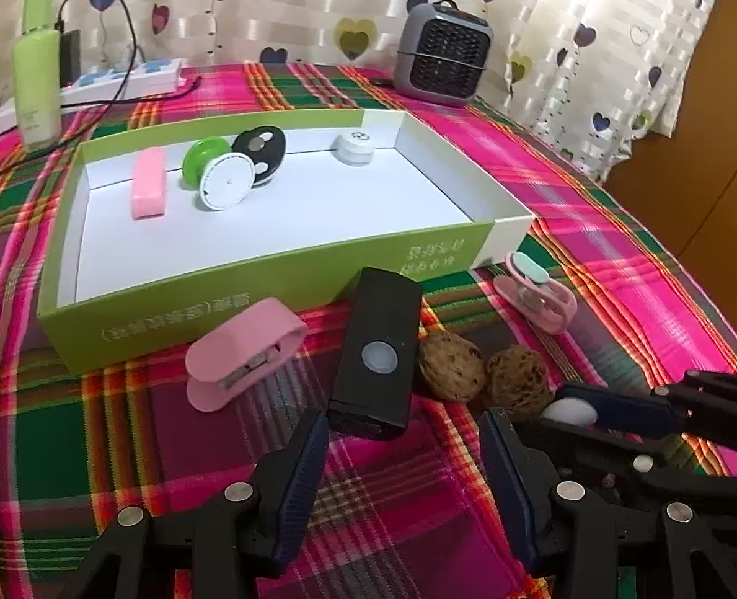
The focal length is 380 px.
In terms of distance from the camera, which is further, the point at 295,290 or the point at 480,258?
the point at 480,258

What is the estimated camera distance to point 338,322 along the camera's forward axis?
163mm

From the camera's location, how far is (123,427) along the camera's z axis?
0.363 feet

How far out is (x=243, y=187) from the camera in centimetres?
20.2

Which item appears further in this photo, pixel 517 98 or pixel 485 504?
pixel 517 98

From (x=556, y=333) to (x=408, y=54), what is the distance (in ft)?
1.261

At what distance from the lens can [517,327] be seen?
0.606 ft

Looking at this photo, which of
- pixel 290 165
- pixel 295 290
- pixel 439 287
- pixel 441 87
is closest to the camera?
pixel 295 290

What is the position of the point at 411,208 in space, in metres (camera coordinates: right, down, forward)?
(0.027, -0.059, 0.240)

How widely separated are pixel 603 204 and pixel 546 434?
13.12 inches

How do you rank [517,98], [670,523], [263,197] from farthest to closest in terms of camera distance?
[517,98]
[263,197]
[670,523]

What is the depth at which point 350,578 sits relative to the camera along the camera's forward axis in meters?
0.094

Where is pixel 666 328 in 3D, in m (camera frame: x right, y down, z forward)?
(0.218, 0.018, 0.219)

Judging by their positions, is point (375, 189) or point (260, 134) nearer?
point (260, 134)

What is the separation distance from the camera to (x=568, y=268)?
232 mm

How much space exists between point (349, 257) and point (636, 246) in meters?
0.303

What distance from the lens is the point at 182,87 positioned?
13.77 inches

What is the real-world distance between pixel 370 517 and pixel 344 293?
0.308 ft

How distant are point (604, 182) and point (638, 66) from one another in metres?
0.375

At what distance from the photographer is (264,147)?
21.2 cm

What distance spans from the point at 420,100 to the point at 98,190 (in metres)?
0.390

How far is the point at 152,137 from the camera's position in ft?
0.647

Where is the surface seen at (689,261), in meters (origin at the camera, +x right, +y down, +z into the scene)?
(0.860, -0.119, 0.761)
